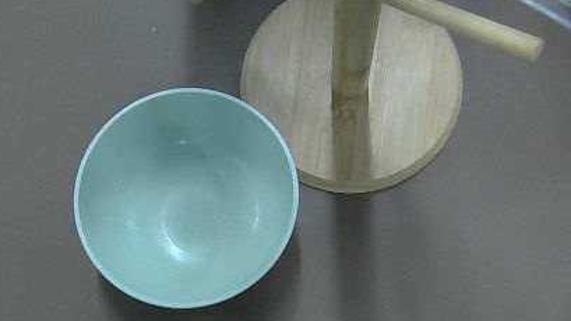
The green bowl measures 5.3 inches across.
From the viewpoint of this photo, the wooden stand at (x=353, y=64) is 15.1 inches away.
